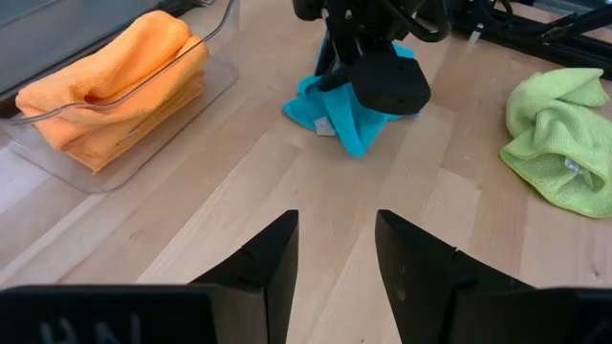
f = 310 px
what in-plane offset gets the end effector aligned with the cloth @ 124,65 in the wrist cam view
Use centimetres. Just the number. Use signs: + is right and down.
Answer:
-17.5, -5.4
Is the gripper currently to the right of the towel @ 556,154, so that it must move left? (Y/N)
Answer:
N
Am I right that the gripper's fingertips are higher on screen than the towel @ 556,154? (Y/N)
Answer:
N
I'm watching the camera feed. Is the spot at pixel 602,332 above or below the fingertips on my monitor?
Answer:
below
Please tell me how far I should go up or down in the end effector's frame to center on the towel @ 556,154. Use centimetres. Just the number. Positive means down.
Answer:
3.2
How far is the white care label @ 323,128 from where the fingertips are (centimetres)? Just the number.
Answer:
24.9
